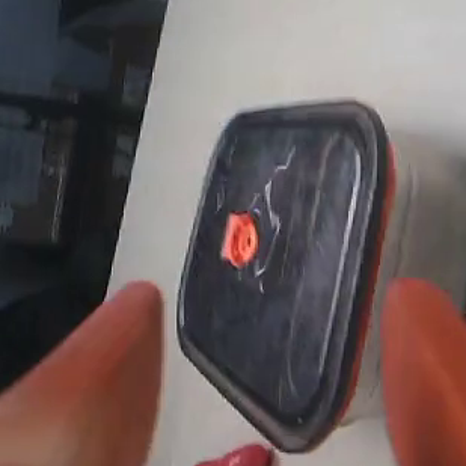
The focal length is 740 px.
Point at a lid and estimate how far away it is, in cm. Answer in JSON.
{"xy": [299, 183], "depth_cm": 37.1}
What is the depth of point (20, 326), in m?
1.26
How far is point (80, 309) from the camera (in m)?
1.27
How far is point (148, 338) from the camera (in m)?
0.10
